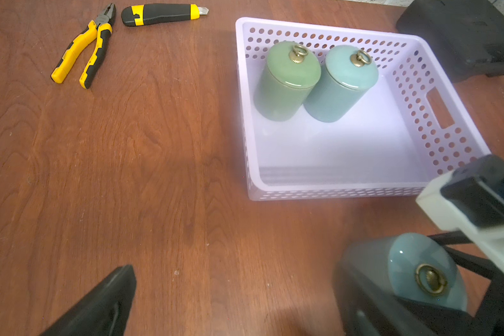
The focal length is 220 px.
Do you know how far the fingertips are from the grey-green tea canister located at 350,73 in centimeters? 30.2 cm
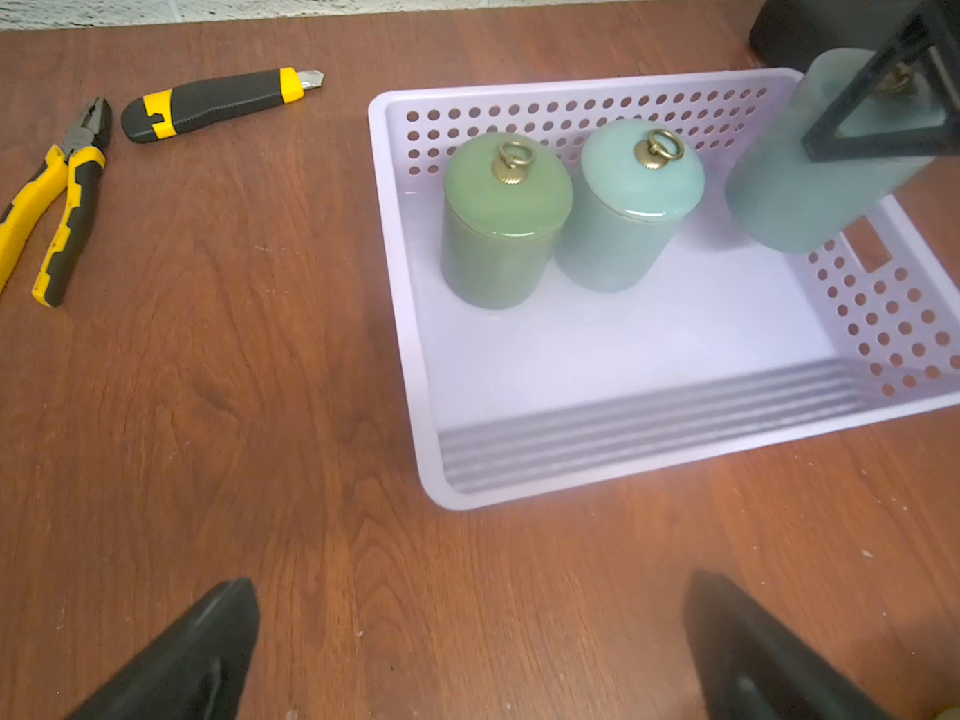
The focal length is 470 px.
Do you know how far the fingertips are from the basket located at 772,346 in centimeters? 34.1 cm
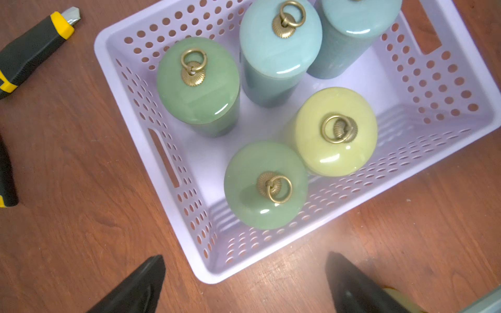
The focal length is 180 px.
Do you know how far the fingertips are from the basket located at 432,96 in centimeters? 28.6 cm
